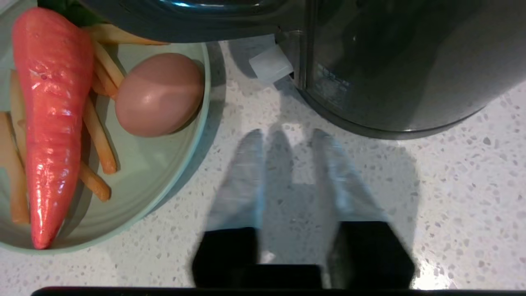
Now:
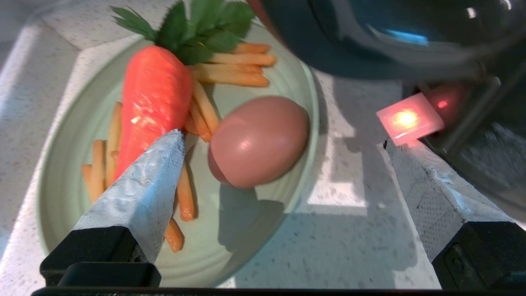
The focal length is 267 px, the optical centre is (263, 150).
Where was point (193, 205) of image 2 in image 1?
[114, 160]
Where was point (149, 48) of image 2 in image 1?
[33, 10]
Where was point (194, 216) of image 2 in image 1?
[116, 168]
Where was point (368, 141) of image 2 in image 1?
[259, 86]
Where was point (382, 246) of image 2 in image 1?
[270, 167]
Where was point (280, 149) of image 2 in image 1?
[179, 100]
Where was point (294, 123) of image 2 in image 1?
[190, 76]
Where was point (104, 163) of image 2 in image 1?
[13, 134]
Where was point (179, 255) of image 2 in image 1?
[108, 204]
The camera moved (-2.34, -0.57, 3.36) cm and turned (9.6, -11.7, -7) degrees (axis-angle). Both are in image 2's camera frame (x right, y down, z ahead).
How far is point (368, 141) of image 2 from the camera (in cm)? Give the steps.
In image 1: (259, 86)
Lens distortion: small
Without the rotation = (259, 86) rotated by (-9.6, 11.7, 7) degrees = (319, 134)
Shift in x = 319 - 368 = -49 px
Pixels from centre = 319 - 263 = 56 px
Depth = (focal length · move right - pixels from centre · move ahead) / shift = (267 · (-2.34) - 56 · 3.36) / (-49) = (-624.78 - 188.16) / (-49) = -812.94 / (-49) = 16.6 cm
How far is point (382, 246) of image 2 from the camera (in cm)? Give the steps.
In image 1: (270, 167)
Lens distortion: small
Without the rotation = (270, 167) rotated by (-9.6, 11.7, 7) degrees = (321, 218)
Shift in x = 321 - 382 = -61 px
Pixels from centre = 321 - 263 = 58 px
Depth = (focal length · move right - pixels from centre · move ahead) / shift = (267 · (-2.34) - 58 · 3.36) / (-61) = (-624.78 - 194.88) / (-61) = -819.66 / (-61) = 13.4 cm
